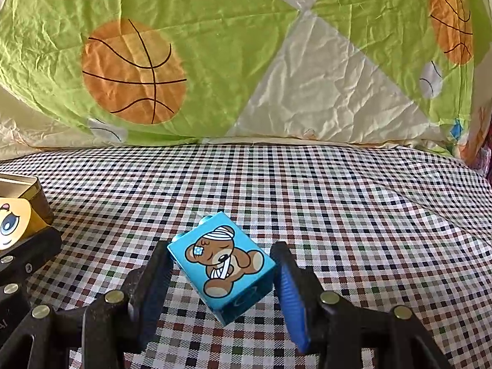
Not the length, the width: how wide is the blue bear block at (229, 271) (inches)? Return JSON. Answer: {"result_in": 1.2}
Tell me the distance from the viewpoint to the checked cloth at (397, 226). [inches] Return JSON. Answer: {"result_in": 8.9}
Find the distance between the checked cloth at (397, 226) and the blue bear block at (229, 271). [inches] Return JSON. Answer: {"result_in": 8.9}
